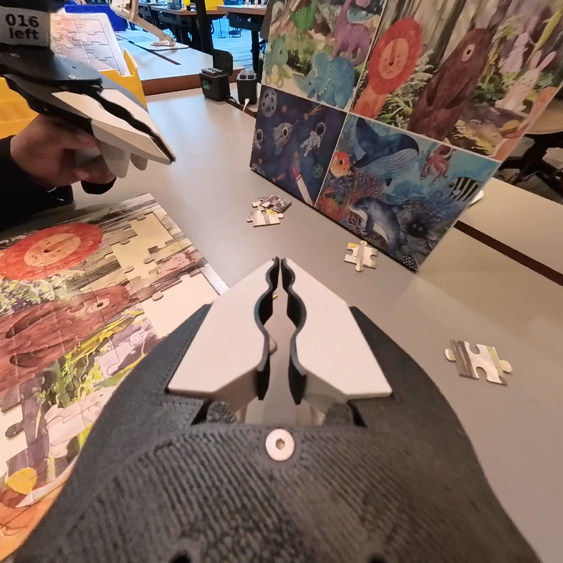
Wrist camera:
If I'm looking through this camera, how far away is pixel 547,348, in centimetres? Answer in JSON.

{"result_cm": 20.1}

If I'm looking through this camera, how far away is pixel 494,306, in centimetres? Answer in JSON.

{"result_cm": 22.7}

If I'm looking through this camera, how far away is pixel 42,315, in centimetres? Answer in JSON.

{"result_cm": 21.3}

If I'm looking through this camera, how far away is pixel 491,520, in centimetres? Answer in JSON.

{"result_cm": 4.3}

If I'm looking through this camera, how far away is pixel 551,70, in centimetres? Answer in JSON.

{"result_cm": 15.3}

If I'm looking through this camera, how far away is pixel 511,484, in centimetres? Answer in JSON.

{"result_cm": 14.5}

